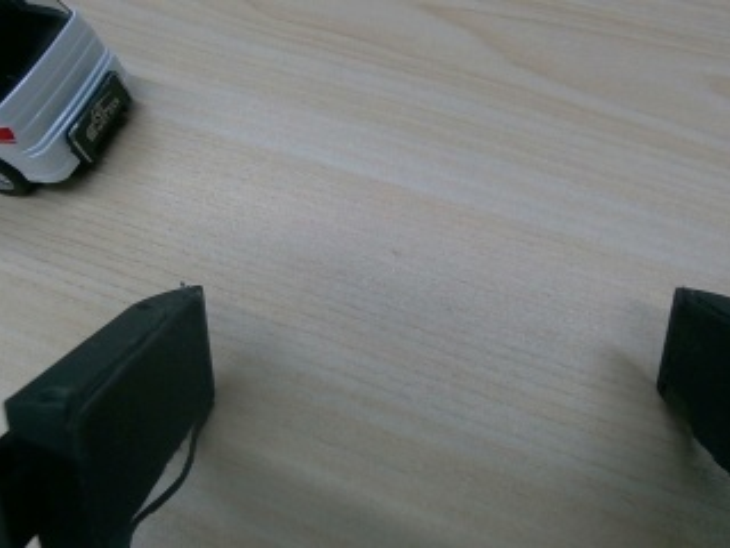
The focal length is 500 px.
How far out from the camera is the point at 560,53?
0.473 feet

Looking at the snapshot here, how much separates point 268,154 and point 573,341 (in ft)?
0.285

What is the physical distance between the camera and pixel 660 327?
0.104 meters

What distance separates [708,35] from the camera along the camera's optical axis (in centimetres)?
14.6

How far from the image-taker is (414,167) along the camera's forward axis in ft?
0.413

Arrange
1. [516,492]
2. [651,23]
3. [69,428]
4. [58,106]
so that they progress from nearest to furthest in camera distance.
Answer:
[69,428] < [516,492] < [58,106] < [651,23]

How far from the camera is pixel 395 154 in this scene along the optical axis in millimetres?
128

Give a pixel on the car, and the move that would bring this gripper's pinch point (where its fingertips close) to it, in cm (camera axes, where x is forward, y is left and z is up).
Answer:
(1, 94), offset (-0.7, 8.9, 4.5)

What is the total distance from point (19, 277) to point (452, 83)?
0.391 feet

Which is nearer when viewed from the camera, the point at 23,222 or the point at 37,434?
the point at 37,434

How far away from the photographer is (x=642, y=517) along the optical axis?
87mm

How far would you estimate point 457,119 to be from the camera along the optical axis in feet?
0.437

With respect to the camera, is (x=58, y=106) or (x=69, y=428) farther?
(x=58, y=106)

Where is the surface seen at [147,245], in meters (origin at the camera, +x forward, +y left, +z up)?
(0.118, 0.050, 0.007)

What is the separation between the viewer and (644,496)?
3.48 inches

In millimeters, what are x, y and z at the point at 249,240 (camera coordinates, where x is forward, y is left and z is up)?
(117, 27, 8)

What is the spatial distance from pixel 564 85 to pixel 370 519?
123 mm

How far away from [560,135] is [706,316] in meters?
0.070
